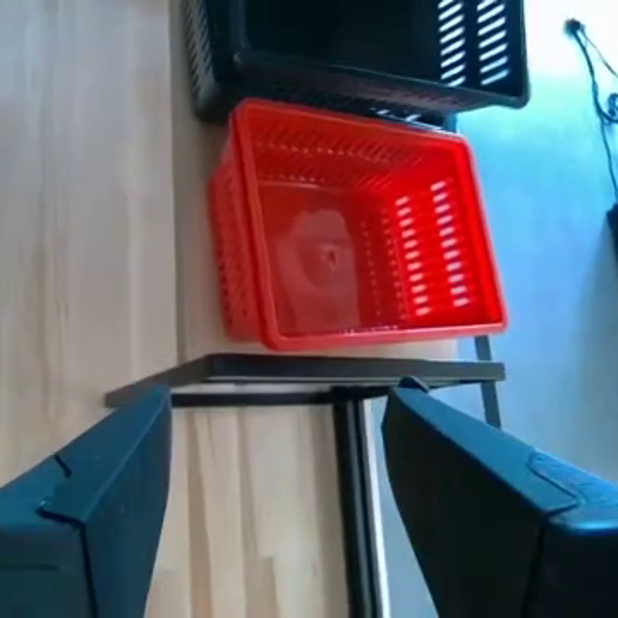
**Q: in the gripper's own frame, how should the end effector translate to align with the black basket at 448,69? Measure in metres. Answer in a sentence.**
To point right at the black basket at 448,69, I need to shift 0.122 m right and 0.074 m up.

**does the red basket at 352,254 fall within 0.1 m of gripper tips
Return a boolean.**
false

**Compute the distance along the gripper's forward axis from the finger tips to the black basket at 448,69. Measure in metres. Answer in a sentence.**
Along the tool axis, the black basket at 448,69 sits beyond the tool tip by 0.269 m.

